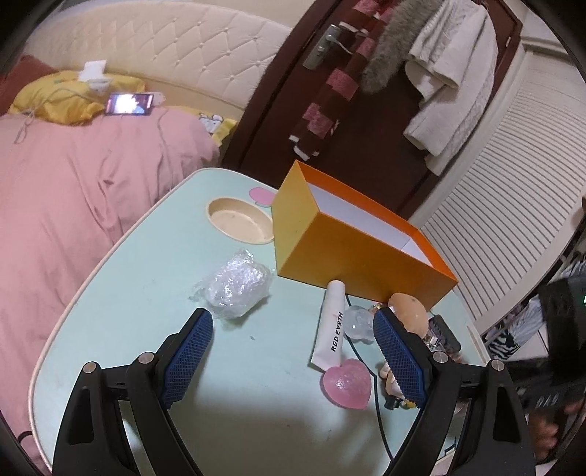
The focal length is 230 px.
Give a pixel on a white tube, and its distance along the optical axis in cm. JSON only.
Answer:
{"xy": [332, 330], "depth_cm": 15.1}

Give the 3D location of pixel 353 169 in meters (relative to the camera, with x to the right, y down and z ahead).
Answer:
(0.225, -0.287, 0.768)

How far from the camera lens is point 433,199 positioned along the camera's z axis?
0.800m

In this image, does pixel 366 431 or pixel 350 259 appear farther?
pixel 350 259

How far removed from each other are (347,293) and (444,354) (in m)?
0.154

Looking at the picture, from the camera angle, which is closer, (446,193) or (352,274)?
(352,274)

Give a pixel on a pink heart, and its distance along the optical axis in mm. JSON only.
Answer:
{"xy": [346, 383], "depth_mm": 121}

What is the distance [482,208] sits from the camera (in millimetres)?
582

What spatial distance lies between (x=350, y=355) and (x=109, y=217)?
32.8cm

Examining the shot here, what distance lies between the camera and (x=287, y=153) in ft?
2.431

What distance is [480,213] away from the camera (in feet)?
1.921

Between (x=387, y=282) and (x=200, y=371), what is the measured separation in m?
0.186

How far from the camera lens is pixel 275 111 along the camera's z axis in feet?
2.117

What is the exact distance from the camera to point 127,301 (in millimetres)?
105

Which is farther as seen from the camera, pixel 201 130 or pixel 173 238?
pixel 201 130

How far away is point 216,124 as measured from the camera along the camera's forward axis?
0.603 meters

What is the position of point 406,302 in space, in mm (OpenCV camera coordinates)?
(116, 56, 204)

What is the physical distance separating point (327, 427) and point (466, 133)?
93.1cm

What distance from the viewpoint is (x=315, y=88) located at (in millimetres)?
596
